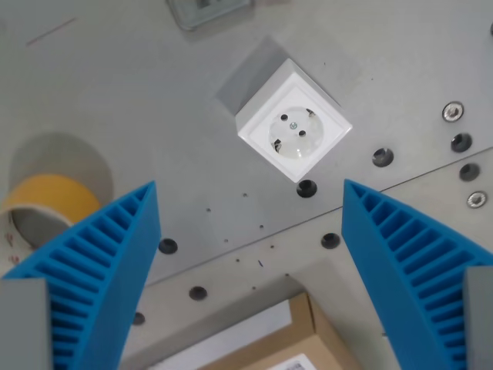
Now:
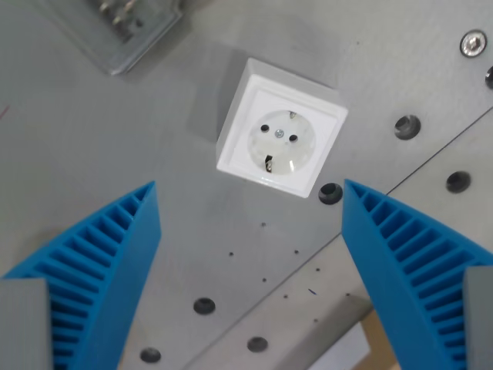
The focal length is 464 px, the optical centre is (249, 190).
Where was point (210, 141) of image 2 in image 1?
[231, 112]
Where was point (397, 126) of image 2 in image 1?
[374, 154]
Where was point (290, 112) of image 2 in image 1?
[311, 112]
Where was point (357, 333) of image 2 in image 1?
[283, 307]
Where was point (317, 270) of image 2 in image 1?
[272, 247]
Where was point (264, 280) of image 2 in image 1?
[226, 240]
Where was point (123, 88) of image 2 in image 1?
[179, 42]
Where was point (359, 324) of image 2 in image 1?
[287, 301]
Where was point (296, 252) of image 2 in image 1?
[261, 226]
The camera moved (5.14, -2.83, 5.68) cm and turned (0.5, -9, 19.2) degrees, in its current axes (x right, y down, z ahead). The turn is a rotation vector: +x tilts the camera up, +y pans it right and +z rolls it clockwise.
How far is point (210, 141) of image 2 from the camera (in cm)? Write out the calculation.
In image 1: (231, 112)
Lens distortion: small
With the camera's turn undone = (231, 112) rotated by (-0.5, 9, -19.2) degrees = (279, 114)
Shift in x = 279 - 210 = 69 px
Pixels from centre = 279 - 249 = 30 px
Depth = (focal length * move right - pixels from centre * move ahead) / shift = (464 * 5.14 - 30 * 5.68) / 69 = (2384.96 - 170.4) / 69 = 2214.56 / 69 = 32.1 cm
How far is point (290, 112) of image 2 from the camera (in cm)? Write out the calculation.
In image 1: (311, 112)
Lens distortion: small
With the camera's turn undone = (311, 112) rotated by (-0.5, 9, -19.2) degrees = (356, 85)
Shift in x = 356 - 290 = 66 px
Pixels from centre = 356 - 249 = 107 px
Depth = (focal length * move right - pixels from centre * move ahead) / shift = (464 * 5.14 - 107 * 5.68) / 66 = (2384.96 - 607.76) / 66 = 1777.2 / 66 = 26.9 cm
